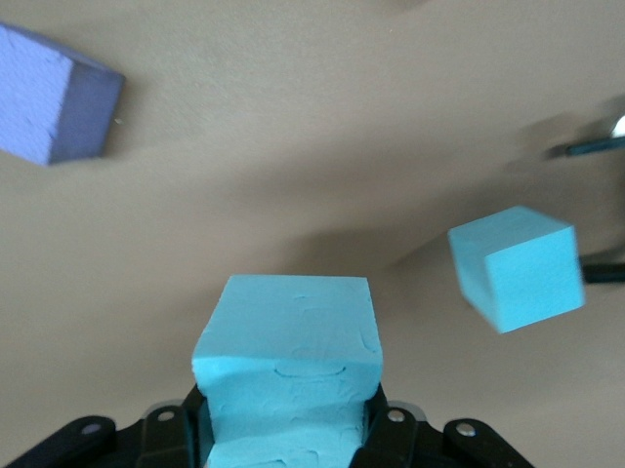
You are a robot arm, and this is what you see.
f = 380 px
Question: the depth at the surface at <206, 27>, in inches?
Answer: 9 inches from the camera.

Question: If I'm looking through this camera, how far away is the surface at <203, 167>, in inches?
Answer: Somewhere near 11 inches.

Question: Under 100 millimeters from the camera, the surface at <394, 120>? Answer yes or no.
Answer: no

